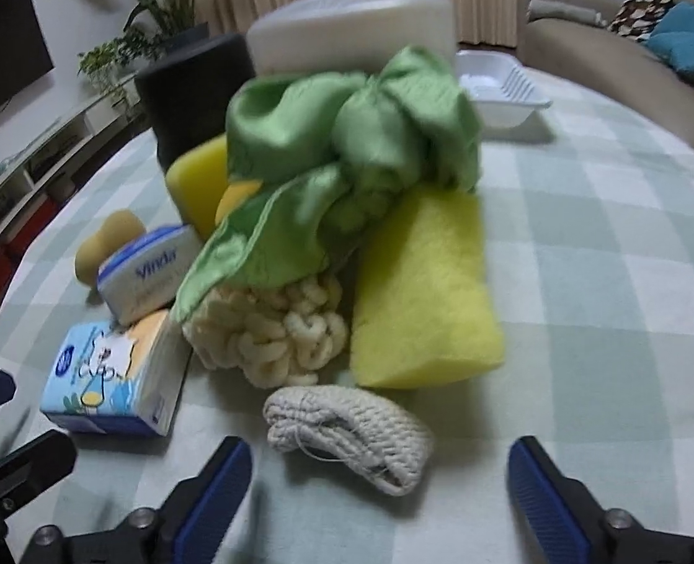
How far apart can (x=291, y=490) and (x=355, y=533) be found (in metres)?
0.03

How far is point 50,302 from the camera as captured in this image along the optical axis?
232 mm

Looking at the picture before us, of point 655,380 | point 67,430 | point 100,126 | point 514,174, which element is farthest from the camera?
point 100,126

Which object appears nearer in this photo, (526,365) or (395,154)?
(395,154)

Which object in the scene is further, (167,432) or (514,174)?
(514,174)

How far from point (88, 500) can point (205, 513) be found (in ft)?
0.34

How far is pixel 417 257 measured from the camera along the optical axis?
0.12 meters

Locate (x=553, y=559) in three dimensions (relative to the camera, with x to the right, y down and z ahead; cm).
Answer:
(4.8, 6.3, 6.1)

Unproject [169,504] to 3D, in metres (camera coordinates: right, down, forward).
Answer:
(-0.044, 0.050, 0.071)

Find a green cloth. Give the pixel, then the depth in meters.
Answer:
[351, 151], 0.115 meters

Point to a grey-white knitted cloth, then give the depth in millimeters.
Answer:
(351, 436), 104 millimeters

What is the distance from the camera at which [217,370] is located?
0.16m

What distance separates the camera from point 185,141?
0.611 ft

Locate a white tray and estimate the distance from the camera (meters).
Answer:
(500, 89), 0.347 meters

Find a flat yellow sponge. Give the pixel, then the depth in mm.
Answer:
(423, 306), 107 mm

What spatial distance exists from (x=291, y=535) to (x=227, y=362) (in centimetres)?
6.4

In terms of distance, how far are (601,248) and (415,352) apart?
139 millimetres

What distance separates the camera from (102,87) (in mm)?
1643

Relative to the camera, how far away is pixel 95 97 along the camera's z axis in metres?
1.64

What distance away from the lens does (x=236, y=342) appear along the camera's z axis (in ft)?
0.42

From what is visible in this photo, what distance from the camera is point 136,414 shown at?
0.12 meters
